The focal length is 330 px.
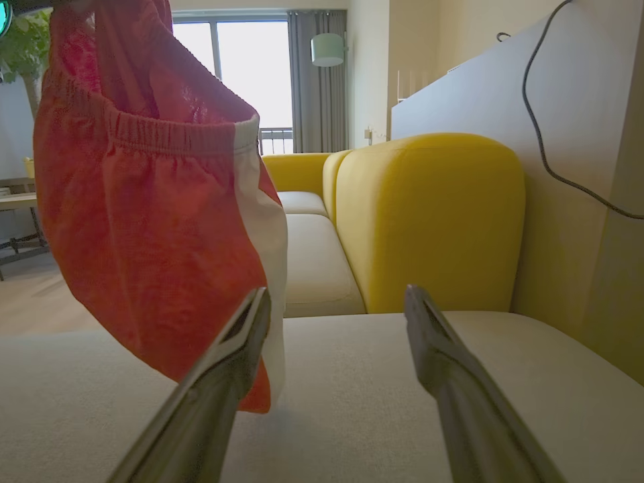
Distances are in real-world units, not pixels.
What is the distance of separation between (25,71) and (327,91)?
2.793 meters

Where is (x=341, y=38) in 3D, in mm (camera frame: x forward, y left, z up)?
(3227, -181, 1894)

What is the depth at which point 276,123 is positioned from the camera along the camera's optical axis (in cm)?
405.1

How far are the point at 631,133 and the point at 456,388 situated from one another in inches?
24.66

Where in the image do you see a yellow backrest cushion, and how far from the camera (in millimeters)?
(432,221), 664 millimeters

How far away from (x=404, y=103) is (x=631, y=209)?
1316mm

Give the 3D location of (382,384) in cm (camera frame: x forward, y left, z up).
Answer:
(37.2, -7.1, -16.7)

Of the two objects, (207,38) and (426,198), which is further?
(207,38)

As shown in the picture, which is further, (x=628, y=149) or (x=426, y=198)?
(x=426, y=198)

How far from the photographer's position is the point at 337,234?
142.1cm

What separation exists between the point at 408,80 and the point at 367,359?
182.6 cm

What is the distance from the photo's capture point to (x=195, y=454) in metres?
0.061

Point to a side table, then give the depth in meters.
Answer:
(3, 208), 2.025 meters

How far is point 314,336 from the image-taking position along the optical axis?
0.486m

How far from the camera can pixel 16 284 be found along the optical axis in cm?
189.8

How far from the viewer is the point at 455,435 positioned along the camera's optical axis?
0.215 feet

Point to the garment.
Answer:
(150, 215)

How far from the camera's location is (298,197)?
247.5cm

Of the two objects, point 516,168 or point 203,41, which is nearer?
point 516,168

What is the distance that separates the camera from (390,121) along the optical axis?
6.406ft
